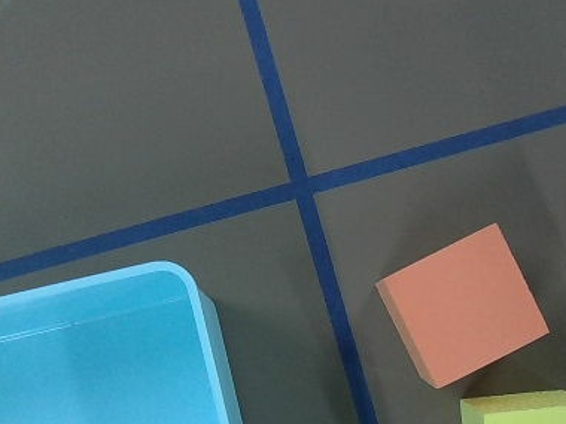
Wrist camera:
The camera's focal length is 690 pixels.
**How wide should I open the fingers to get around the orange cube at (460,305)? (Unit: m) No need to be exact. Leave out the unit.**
0.07

